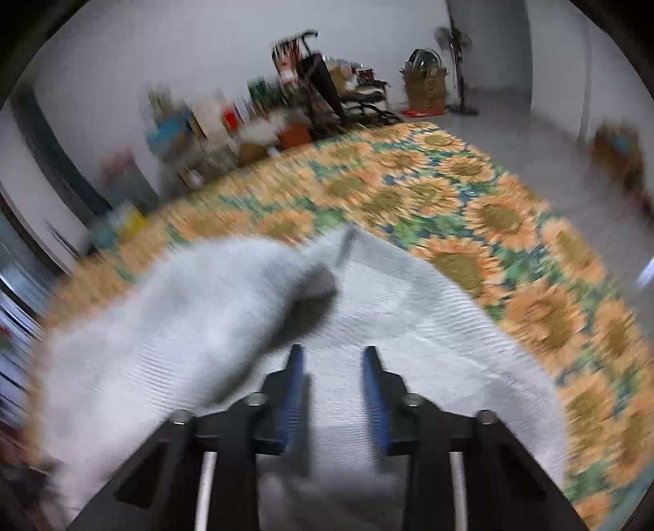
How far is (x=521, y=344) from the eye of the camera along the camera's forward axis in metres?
0.12

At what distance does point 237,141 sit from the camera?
1764mm

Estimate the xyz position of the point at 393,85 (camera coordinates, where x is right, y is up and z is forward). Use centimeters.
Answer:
(65.0, 195.6, 180.1)

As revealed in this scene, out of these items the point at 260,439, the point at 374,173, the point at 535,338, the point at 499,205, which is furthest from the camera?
the point at 374,173

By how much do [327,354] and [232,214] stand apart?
0.758ft

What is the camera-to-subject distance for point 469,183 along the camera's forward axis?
0.22 m

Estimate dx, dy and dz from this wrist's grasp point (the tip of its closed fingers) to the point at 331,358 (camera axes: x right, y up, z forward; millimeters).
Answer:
(2, -5, 14)

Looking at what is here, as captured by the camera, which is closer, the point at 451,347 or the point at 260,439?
the point at 260,439

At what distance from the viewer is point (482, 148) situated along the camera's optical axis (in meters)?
1.37

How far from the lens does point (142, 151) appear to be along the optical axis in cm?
177.0

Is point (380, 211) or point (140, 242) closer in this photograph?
point (380, 211)

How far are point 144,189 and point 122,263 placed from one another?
103.39 inches

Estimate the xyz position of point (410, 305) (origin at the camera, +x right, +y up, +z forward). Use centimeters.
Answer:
(5.3, -1.1, 15.2)

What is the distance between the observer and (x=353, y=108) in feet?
5.02

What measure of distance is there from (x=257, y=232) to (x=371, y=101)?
185.1cm

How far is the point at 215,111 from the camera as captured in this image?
1.54m

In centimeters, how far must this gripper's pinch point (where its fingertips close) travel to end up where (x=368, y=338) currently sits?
2.9

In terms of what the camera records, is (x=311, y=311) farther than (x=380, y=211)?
No

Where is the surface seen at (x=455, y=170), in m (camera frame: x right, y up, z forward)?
(0.149, 0.134, 0.242)

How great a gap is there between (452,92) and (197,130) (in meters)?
2.52

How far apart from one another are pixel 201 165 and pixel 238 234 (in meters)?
1.93

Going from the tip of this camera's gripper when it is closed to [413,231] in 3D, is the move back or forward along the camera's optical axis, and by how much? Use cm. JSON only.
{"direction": "forward", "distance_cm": 7.2}

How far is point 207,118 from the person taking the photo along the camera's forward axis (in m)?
1.55

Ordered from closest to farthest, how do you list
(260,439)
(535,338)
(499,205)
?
(260,439) < (535,338) < (499,205)

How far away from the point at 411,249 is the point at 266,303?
0.12m

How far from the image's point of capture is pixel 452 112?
1822 mm

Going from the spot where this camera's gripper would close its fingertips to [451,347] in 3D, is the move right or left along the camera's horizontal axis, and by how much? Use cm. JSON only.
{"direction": "right", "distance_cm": 7.2}
